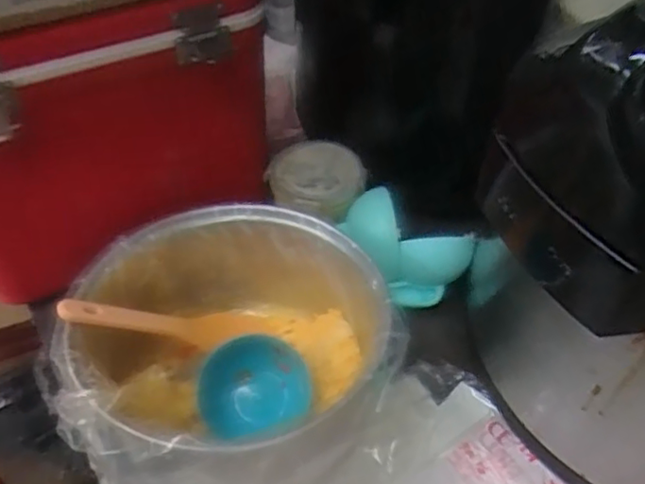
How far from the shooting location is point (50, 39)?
47.7 cm

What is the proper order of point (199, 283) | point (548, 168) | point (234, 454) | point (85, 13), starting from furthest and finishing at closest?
point (199, 283)
point (85, 13)
point (234, 454)
point (548, 168)

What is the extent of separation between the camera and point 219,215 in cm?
55.1

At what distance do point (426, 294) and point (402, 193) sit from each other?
14.5 centimetres

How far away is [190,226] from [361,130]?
11.06 inches

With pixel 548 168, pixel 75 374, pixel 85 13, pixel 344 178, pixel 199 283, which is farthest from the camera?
pixel 344 178

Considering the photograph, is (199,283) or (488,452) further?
(199,283)

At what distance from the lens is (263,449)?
0.38 meters

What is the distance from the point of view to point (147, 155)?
0.58 m

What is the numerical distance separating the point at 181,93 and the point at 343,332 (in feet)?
0.84

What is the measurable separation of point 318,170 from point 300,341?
0.19 meters

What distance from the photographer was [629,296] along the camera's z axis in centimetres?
31.5

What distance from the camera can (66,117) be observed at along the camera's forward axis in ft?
1.64

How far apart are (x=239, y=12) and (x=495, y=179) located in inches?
10.62

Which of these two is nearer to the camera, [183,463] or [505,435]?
[183,463]

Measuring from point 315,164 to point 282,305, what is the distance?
0.524 ft

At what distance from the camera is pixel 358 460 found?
0.49 m

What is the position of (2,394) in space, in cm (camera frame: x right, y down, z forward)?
(-73.9, 35.2, 142.1)

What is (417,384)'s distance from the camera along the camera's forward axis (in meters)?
0.55

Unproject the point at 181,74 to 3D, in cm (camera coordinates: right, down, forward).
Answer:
(-12.2, -14.5, 52.9)

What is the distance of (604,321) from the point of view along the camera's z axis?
1.075ft

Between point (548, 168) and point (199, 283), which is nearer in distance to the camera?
point (548, 168)

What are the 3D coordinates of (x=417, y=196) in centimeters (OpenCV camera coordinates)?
(11.3, -5.4, 71.6)
